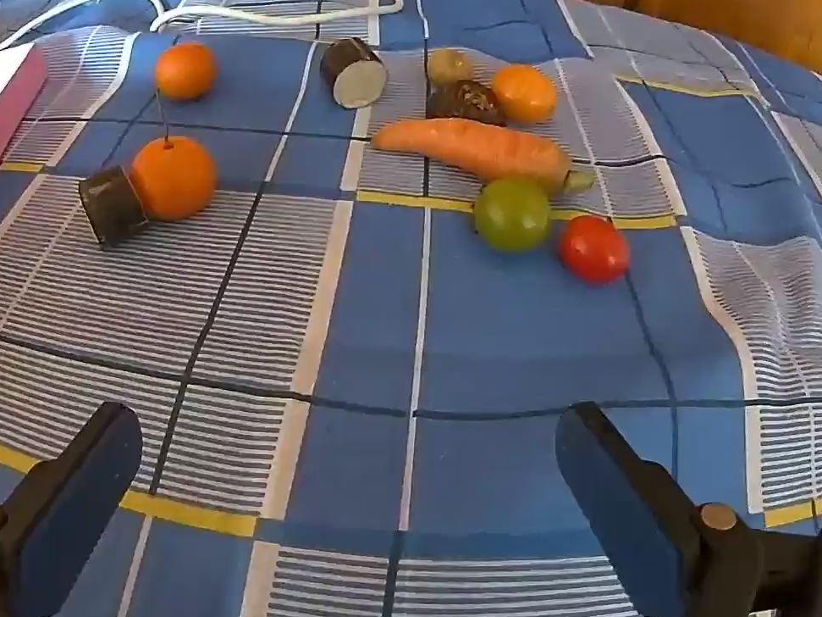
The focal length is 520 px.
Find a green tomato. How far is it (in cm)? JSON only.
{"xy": [512, 205], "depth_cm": 20.3}
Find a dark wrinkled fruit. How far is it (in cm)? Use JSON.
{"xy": [466, 97], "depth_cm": 26.3}
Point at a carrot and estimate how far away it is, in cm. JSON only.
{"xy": [488, 152], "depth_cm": 23.3}
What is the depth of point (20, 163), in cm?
25.6
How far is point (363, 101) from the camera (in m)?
0.291
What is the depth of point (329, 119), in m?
0.285
